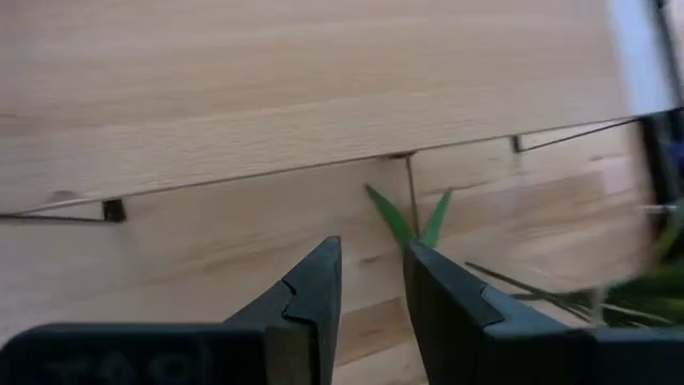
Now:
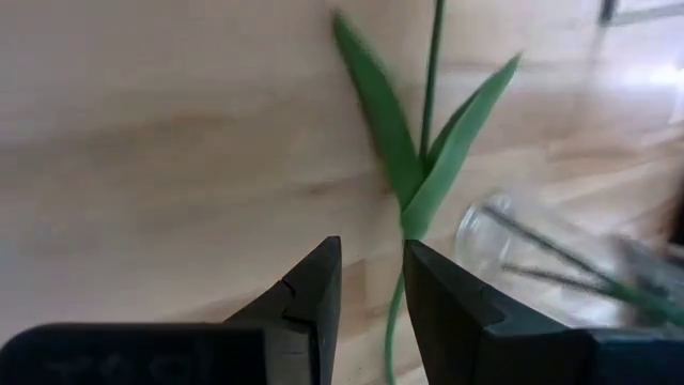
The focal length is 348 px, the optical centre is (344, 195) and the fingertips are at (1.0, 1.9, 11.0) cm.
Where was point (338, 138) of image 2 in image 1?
[375, 235]
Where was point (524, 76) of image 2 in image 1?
[474, 189]
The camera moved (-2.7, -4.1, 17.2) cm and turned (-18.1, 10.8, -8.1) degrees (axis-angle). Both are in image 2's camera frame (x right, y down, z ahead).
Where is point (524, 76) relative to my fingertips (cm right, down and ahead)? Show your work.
Same point in image 1: (474, 189)
Lens distortion: small
Corrected for the turn = (474, 189) rotated by (18.1, -10.8, 8.1) degrees = (415, 92)
Disparity in x = 415 - 524 = -109 px
Pixels from centre = 415 - 344 = 71 px
Depth = (focal length * move right - pixels from centre * move ahead) / disparity = (348 * (-2.7) - 71 * 17.2) / (-109) = (-939.6 - 1221.2) / (-109) = -2160.8 / (-109) = 19.8 cm
Right of the camera ≈ 10.4 cm
Down from the camera ≈ -6.9 cm
From the fingertips = (right, down, depth) - fingertips = (10.4, -6.9, 19.8) - (1.0, 1.9, 11.0) = (9.4, -8.8, 8.8) cm
If I closed now, would that point be between the fingertips? no
